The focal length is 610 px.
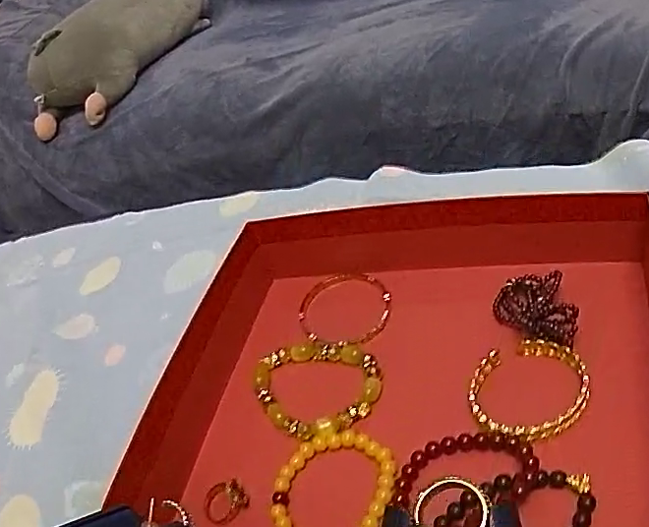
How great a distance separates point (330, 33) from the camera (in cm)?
98.4

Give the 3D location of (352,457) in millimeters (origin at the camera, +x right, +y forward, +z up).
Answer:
(12, 280, -92)

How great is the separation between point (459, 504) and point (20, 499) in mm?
278

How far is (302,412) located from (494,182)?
0.216m

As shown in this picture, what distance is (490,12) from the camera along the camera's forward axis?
2.753 feet

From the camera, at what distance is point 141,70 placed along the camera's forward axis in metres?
1.115

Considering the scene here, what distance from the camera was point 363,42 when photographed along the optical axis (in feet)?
2.923

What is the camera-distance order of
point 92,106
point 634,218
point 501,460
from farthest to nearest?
point 92,106 > point 634,218 > point 501,460

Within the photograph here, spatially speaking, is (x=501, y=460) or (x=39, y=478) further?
(x=39, y=478)

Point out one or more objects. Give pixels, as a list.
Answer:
- gold ring (448, 508)

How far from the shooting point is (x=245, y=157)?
0.958 metres

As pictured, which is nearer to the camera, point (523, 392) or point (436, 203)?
point (523, 392)

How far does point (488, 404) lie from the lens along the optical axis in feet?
0.913

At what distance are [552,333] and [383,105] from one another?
61.9 centimetres

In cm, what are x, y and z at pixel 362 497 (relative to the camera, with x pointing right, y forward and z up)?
(1.5, 26.1, -10.5)

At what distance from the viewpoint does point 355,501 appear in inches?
10.24

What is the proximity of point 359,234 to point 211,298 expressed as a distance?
95 mm

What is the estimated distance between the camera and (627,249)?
12.31 inches
